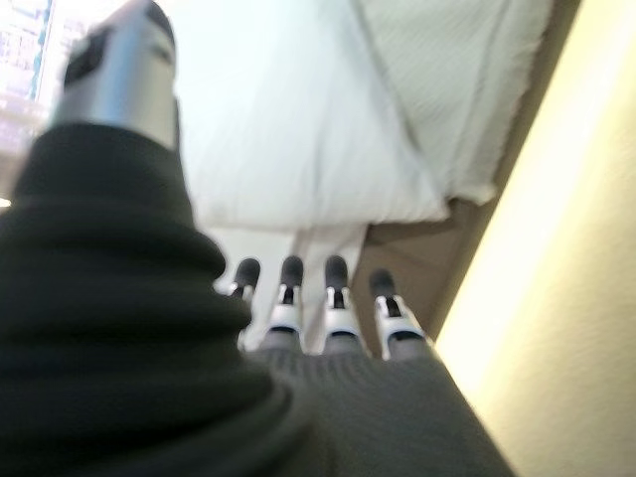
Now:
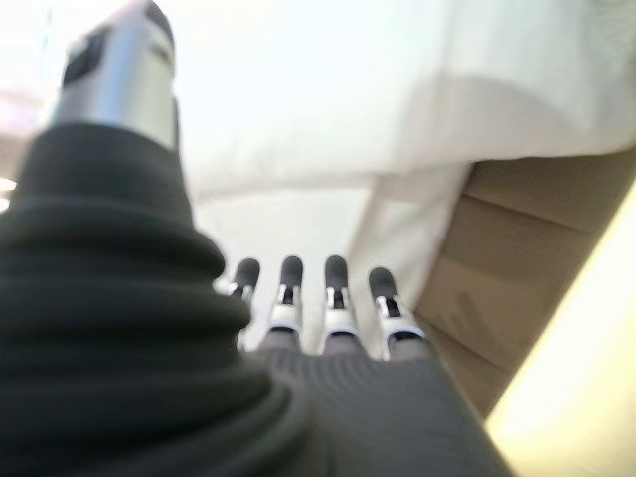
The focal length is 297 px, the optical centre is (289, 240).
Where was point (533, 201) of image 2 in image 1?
[407, 244]
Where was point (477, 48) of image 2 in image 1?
[343, 156]
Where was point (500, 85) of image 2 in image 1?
[358, 179]
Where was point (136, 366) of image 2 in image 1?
on the gripper
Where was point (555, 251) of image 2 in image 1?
[421, 280]
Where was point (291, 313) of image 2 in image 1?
on the gripper
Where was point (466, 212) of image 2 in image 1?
[369, 249]
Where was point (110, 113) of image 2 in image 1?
on the gripper
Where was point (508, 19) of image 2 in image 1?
[360, 140]
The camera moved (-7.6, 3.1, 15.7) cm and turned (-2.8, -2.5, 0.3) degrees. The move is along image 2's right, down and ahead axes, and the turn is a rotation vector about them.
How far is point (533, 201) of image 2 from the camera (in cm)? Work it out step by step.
In image 1: (407, 244)
Lens distortion: small
Corrected for the turn = (407, 244) rotated by (2.8, 2.5, -0.3) degrees = (422, 229)
Parallax in x = 422 - 533 = -111 px
Pixels from centre = 422 - 289 = 133 px
Depth = (focal length * move right - pixels from centre * move ahead) / parallax = (297 * (-7.6) - 133 * 15.7) / (-111) = (-2257.2 - 2088.1) / (-111) = -4345.3 / (-111) = 39.1 cm
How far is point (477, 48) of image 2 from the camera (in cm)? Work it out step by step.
In image 1: (343, 156)
Lens distortion: small
Corrected for the turn = (343, 156) rotated by (2.8, 2.5, -0.3) degrees = (357, 139)
Parallax in x = 357 - 477 = -120 px
Pixels from centre = 357 - 289 = 68 px
Depth = (focal length * move right - pixels from centre * move ahead) / parallax = (297 * (-7.6) - 68 * 15.7) / (-120) = (-2257.2 - 1067.6) / (-120) = -3324.8 / (-120) = 27.7 cm
